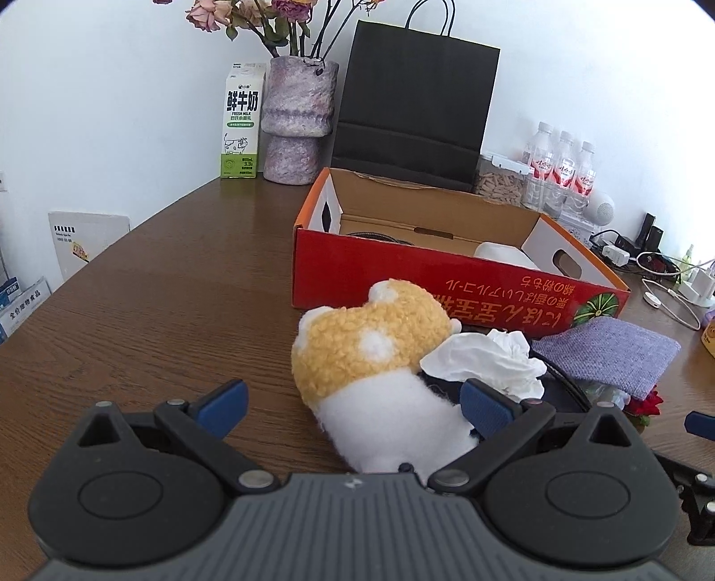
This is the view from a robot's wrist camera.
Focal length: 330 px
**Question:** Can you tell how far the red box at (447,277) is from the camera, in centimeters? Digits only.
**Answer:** 24.8

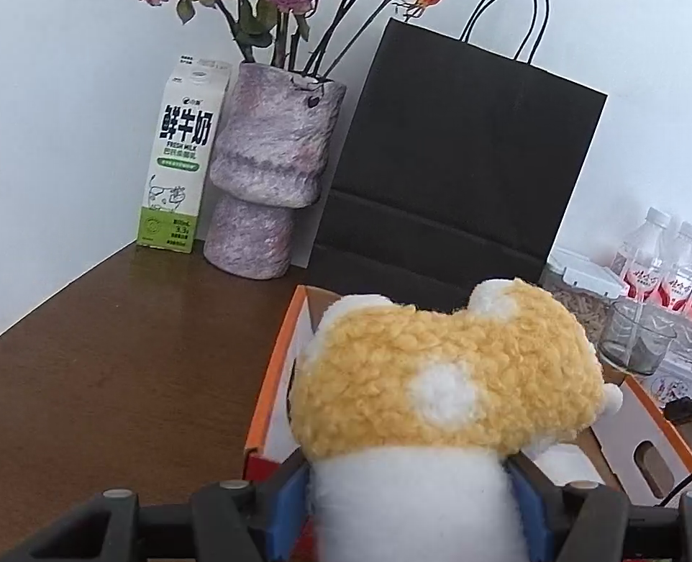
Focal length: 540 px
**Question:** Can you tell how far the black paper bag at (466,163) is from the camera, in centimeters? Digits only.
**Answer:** 56.1

